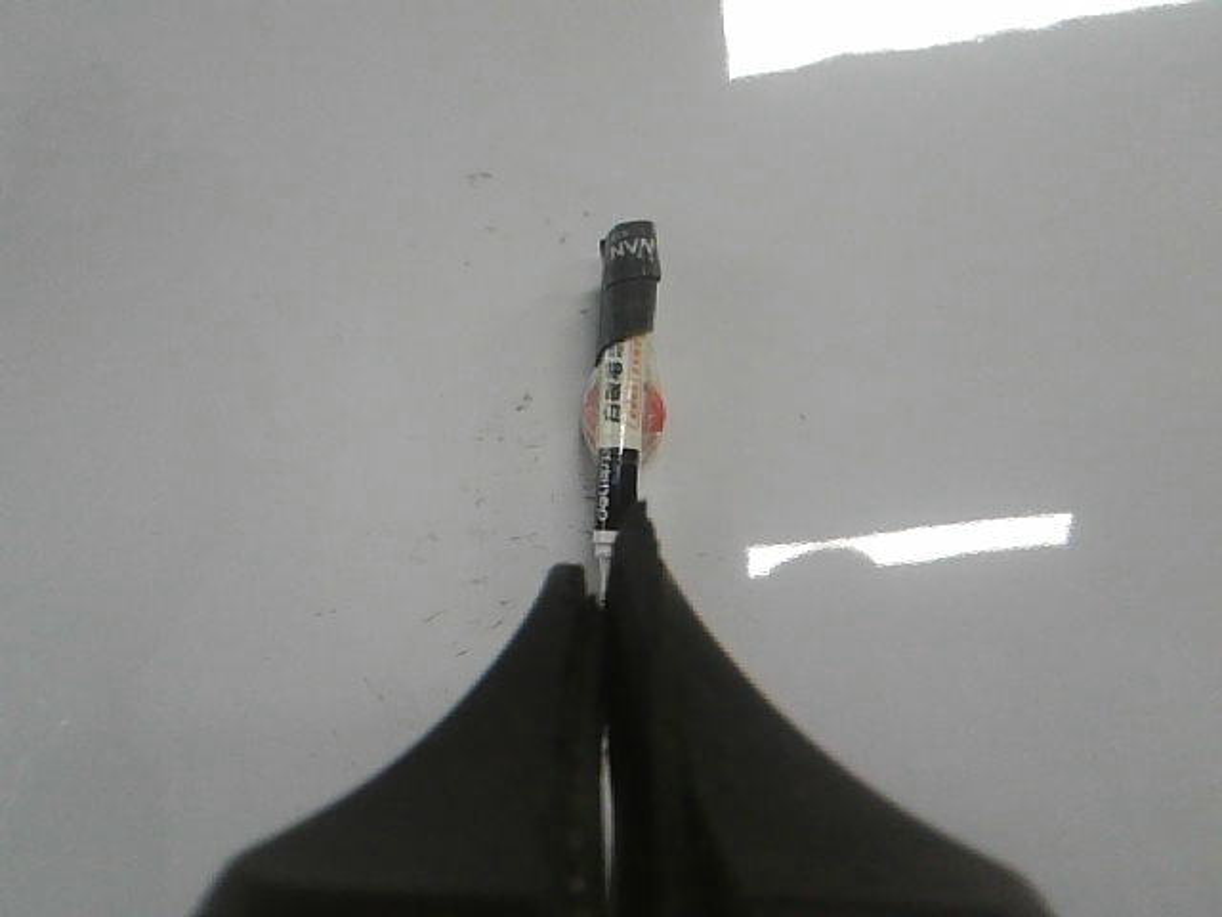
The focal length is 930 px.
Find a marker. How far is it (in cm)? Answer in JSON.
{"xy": [625, 411], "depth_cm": 31.9}
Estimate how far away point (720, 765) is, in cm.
7.4
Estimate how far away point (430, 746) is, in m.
0.078
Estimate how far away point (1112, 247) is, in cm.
34.3
